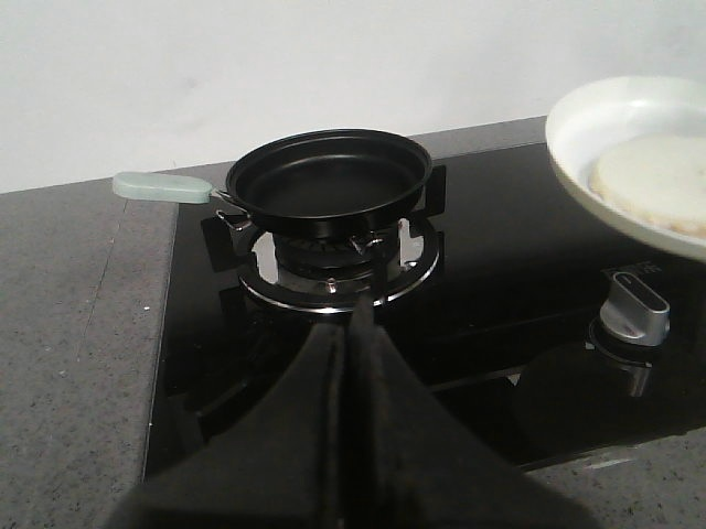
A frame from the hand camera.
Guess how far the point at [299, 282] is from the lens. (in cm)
About 42.9 centimeters from the camera.

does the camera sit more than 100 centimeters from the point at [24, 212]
Nope.

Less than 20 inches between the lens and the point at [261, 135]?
Nope.

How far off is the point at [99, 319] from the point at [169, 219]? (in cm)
I get 16.5 centimeters.

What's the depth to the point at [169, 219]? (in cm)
About 57.5 centimeters from the camera.

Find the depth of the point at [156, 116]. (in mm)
About 653 millimeters.

